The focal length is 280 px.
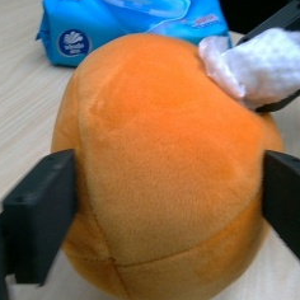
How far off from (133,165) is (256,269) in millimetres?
133

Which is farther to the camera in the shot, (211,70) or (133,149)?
(211,70)

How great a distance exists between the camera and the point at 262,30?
0.126m

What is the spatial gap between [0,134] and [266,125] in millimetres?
209

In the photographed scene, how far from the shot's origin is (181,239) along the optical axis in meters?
0.079

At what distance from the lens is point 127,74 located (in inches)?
3.54

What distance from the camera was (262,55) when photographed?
105mm

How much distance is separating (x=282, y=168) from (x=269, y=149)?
0.056ft

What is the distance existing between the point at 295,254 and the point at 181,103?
2.19 inches

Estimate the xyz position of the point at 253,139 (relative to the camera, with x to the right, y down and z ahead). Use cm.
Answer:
(3.5, -0.4, 9.5)

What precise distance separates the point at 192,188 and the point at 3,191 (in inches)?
6.31

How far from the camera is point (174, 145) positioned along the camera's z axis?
3.24 inches

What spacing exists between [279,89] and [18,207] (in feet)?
0.322

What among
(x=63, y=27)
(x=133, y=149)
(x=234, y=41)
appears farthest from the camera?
(x=234, y=41)

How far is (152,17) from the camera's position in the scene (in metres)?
0.280

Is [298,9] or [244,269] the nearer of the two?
[244,269]

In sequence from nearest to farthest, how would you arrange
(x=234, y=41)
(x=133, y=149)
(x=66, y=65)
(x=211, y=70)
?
(x=133, y=149)
(x=211, y=70)
(x=66, y=65)
(x=234, y=41)

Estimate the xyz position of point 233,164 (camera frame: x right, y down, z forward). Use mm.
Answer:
(26, 5, 86)

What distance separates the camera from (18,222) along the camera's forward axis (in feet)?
0.204

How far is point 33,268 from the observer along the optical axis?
65 millimetres

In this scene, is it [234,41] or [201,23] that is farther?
[234,41]

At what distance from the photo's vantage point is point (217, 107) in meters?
0.107

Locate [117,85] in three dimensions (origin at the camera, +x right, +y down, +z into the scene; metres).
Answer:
(-0.010, -0.020, 0.087)
